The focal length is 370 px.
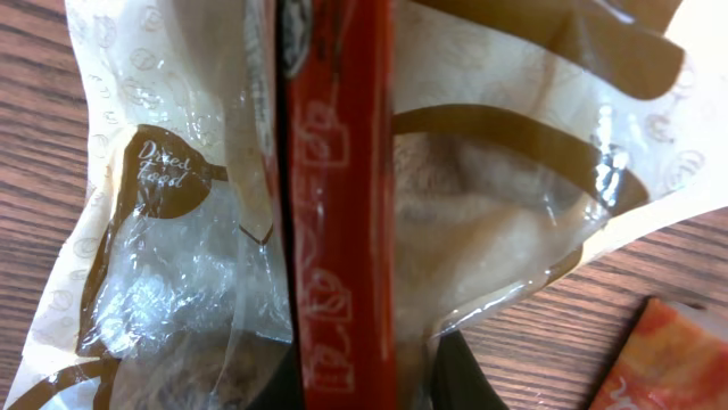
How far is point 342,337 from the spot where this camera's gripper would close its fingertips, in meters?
0.039

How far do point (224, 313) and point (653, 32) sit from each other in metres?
0.137

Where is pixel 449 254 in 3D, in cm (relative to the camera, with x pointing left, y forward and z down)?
(-2.3, 10.3, 1.4)

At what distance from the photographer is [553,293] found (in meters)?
0.116

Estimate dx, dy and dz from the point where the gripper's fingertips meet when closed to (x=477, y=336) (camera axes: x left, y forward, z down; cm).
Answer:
(-3.7, 2.4, 0.9)

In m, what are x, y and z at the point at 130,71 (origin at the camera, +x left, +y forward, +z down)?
(0.056, 0.087, -0.032)

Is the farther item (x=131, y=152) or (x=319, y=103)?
(x=131, y=152)

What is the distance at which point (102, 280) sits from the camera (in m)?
0.102

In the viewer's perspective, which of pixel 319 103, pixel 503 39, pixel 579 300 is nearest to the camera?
pixel 319 103

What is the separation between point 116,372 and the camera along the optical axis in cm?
11.1

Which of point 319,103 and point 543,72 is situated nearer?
point 319,103

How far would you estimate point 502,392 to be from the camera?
128 mm

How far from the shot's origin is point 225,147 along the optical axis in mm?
94

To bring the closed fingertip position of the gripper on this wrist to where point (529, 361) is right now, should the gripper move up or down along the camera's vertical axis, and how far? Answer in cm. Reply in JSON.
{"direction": "down", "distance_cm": 1.9}

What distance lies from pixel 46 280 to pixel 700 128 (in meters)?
0.188

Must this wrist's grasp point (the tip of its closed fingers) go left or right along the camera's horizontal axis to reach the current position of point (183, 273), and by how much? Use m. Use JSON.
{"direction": "left", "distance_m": 0.050}

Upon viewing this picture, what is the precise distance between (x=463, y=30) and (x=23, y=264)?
133mm

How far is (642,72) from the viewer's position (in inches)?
3.77

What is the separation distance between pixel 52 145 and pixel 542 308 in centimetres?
14.6

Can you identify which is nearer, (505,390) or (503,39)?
(503,39)

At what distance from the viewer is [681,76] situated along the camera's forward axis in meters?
0.097

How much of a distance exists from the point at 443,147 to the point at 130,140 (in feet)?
0.265

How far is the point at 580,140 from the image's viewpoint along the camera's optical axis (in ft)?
0.329

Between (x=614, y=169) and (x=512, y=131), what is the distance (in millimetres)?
33

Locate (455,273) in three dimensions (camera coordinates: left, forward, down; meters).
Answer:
(-0.025, 0.104, 0.019)

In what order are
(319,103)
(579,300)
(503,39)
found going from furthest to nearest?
1. (579,300)
2. (503,39)
3. (319,103)

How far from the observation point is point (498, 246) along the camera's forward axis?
4.10 inches
